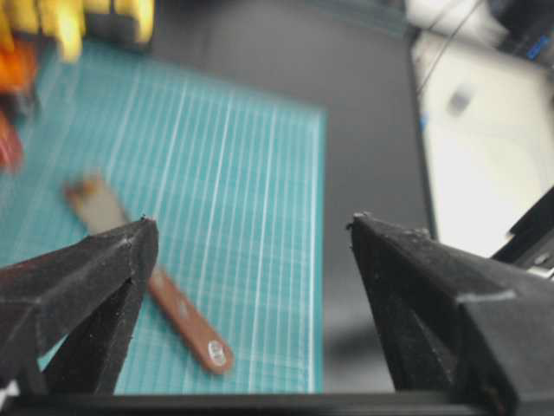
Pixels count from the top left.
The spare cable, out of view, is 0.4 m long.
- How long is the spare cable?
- The spare cable is 0.4 m long.
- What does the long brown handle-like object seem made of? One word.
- Wood
- Give the depth of the spot at [185, 106] relative to the camera. No need to be exact.
- Depth: 23 inches.
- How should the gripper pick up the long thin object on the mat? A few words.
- Grip across its narrow width.
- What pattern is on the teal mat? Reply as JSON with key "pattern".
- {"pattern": "grid lines"}
- What's the camera depth reading for the spot located at [186, 320]? No need to be exact.
- About 17 inches from the camera.
